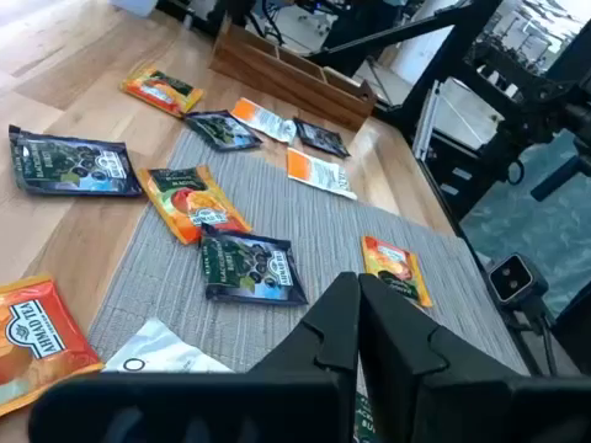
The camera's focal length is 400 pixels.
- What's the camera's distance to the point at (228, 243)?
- Estimated at 11.9 in.
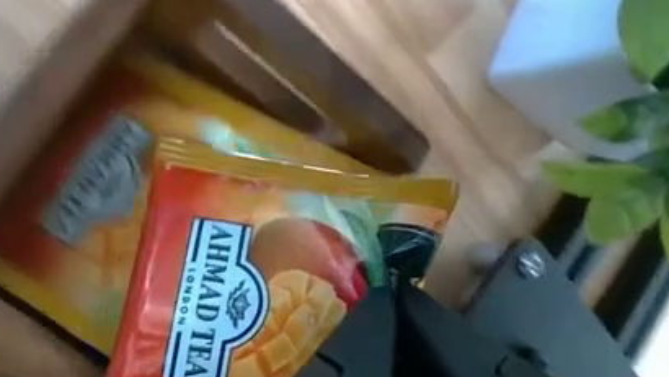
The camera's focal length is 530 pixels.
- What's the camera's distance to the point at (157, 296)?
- Estimated at 4.1 in.
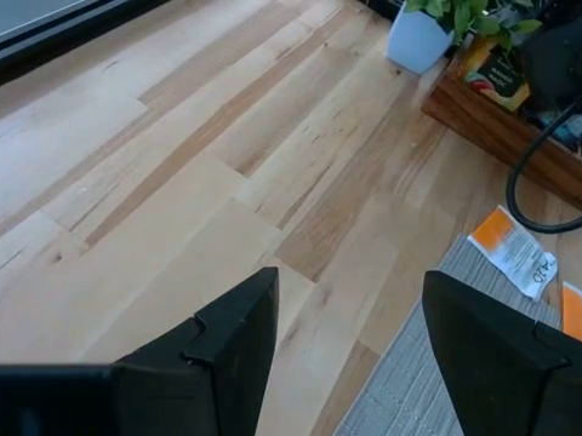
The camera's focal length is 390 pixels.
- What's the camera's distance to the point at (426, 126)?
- Estimated at 16.1 in.
